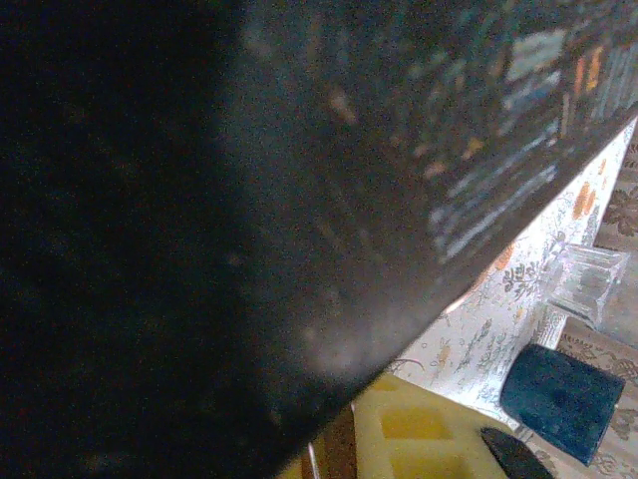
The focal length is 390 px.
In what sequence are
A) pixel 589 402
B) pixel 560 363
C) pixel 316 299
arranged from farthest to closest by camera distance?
pixel 560 363 > pixel 589 402 > pixel 316 299

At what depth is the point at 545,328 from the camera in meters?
0.454

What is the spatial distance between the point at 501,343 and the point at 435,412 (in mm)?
323

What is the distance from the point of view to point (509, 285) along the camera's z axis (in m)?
0.317

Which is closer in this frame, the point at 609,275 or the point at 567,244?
the point at 609,275

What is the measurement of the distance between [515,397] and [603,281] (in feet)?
0.464

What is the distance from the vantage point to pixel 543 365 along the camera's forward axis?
0.382m

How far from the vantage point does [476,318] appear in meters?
0.284

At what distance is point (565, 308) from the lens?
36.0cm

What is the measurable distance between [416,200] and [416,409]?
0.043 meters

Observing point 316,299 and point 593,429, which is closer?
point 316,299

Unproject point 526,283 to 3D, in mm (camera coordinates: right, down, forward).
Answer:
(183, 39, 346)

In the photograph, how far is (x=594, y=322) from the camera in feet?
1.117

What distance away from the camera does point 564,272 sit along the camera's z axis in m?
0.358

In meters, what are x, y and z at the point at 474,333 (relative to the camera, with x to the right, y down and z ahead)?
(0.114, 0.070, 0.290)

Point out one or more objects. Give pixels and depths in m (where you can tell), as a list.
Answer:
- blue cup (558, 400): 0.357 m
- clear glass (588, 284)

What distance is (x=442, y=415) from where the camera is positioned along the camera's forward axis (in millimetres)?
66
